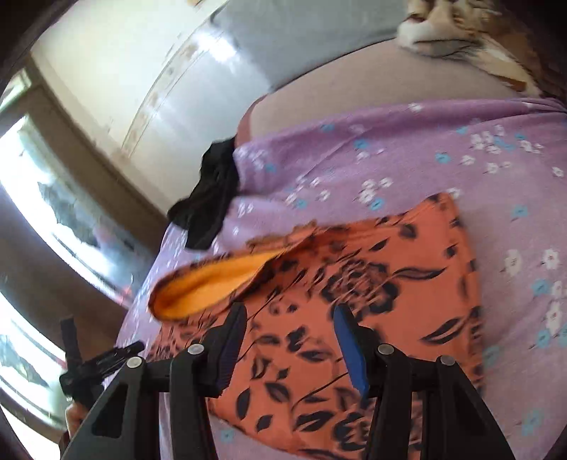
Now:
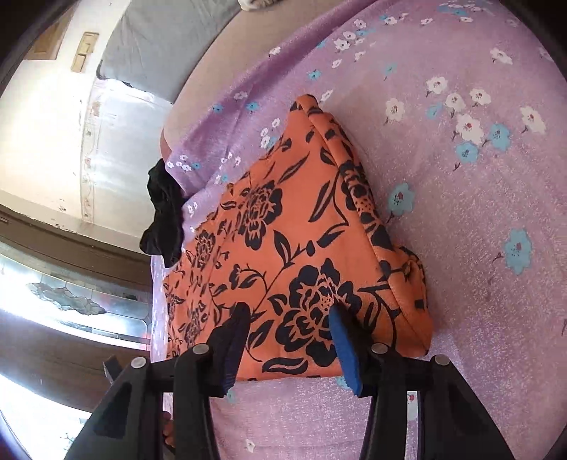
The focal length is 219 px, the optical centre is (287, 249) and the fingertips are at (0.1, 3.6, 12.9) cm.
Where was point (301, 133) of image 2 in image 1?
[438, 239]
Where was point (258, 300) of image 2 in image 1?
[320, 383]
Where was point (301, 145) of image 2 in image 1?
[433, 252]
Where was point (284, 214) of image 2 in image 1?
[392, 315]
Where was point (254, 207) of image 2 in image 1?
[354, 282]
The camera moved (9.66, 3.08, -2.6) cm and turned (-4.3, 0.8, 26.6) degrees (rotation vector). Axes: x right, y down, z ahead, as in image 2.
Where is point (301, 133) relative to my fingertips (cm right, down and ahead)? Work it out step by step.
In image 1: (438, 239)
Lens distortion: too large to triangulate
Depth by eye: about 18.0 cm
Right of the camera: about 1.3 cm
Down from the camera: about -10.6 cm
From the fingertips = (right, down, depth) - fingertips = (1.3, -10.6, 18.0) - (0.1, 3.6, 12.9) = (1.2, -14.2, 5.1) cm
If I closed now, would that point be between the fingertips? no
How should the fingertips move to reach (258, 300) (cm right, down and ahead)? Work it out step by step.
In image 1: (320, 383)
Lens distortion: too large to triangulate
Depth by eye: about 18.4 cm
Right of the camera = (x - centre x) * depth / focal length = (258 - 287) * 18.4 / 219 = -2.4 cm
Down from the camera = (y - centre y) * depth / focal length = (300 - 249) * 18.4 / 219 = 4.3 cm
From the fingertips = (right, down, depth) - fingertips = (-2.4, 4.3, 18.4) - (0.1, 3.6, 12.9) = (-2.5, 0.7, 5.5) cm
If I closed now, would that point be between the fingertips? no
